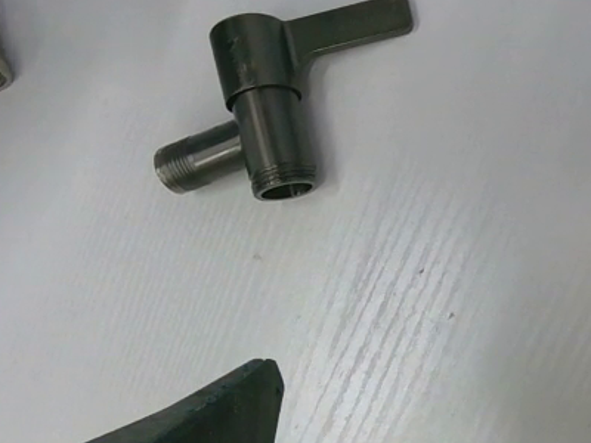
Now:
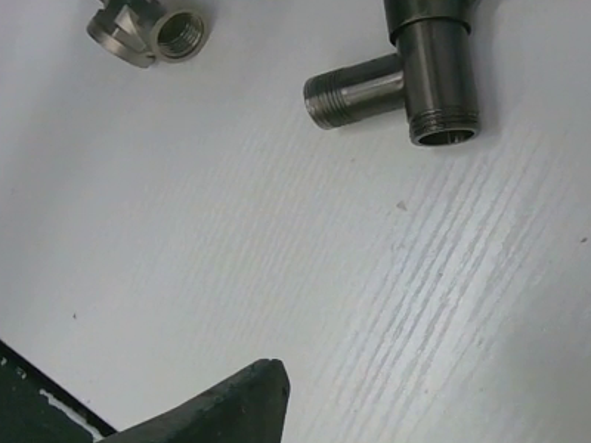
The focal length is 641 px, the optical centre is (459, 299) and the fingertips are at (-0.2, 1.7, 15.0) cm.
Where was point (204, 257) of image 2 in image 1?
[78, 323]
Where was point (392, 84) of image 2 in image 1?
[233, 148]
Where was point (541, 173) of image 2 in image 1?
[378, 215]
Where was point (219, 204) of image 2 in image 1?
[87, 272]
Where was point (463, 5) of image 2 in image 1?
[289, 72]
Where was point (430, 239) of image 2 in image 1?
[287, 285]
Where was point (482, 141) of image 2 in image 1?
[322, 191]
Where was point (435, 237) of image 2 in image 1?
[290, 282]
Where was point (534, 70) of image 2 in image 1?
[363, 124]
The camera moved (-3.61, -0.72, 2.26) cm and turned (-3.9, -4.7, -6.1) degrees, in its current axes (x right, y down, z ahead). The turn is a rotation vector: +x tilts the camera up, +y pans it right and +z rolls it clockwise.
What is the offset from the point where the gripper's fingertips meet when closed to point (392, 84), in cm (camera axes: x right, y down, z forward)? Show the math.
Same point in image 1: (233, 148)
Lens distortion: small
Without the rotation = (233, 148) rotated by (3.9, 4.7, 6.1) degrees = (306, 85)
Disparity in x = 306 - 392 = -86 px
Pixels from centre = 306 - 459 = -153 px
Depth = (focal length * move right - pixels from centre * move ahead) / disparity = (641 * (-3.61) - (-153) * 2.26) / (-86) = (-2314.01 - (-345.78)) / (-86) = -1968.23 / (-86) = 22.9 cm
Right of the camera = (x - centre x) * depth / focal length = (392 - 459) * 22.9 / 641 = -2.4 cm
Down from the camera = (y - centre y) * depth / focal length = (84 - 299) * 22.9 / 641 = -7.7 cm
Offset = (right, down, depth) - fingertips = (-2.4, -7.7, 22.9) - (-0.2, 1.7, 15.0) = (-2.2, -9.4, 7.9) cm
Between the fingers? no
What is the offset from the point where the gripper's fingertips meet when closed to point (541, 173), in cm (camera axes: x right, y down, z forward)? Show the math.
Same point in image 1: (378, 215)
Lens distortion: small
Without the rotation = (378, 215) rotated by (3.9, 4.7, 6.1) degrees = (442, 165)
Disparity in x = 442 - 541 = -99 px
Pixels from centre = 442 - 459 = -17 px
Depth = (focal length * move right - pixels from centre * move ahead) / disparity = (641 * (-3.61) - (-17) * 2.26) / (-99) = (-2314.01 - (-38.42)) / (-99) = -2275.59 / (-99) = 23.0 cm
Right of the camera = (x - centre x) * depth / focal length = (541 - 459) * 23.0 / 641 = 2.9 cm
Down from the camera = (y - centre y) * depth / focal length = (173 - 299) * 23.0 / 641 = -4.5 cm
Offset = (right, down, depth) - fingertips = (2.9, -4.5, 23.0) - (-0.2, 1.7, 15.0) = (3.1, -6.2, 8.0) cm
Between the fingers? no
